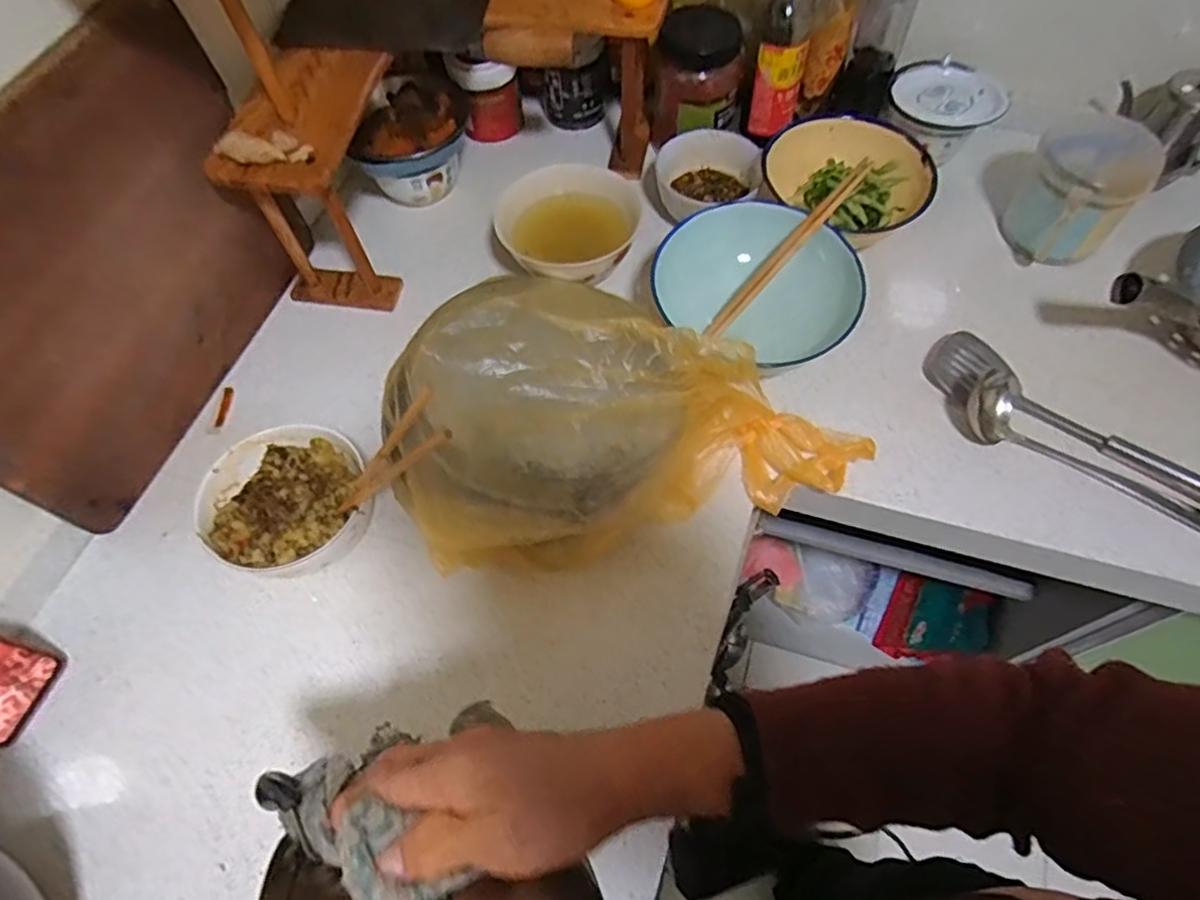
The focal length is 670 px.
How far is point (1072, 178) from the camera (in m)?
0.69
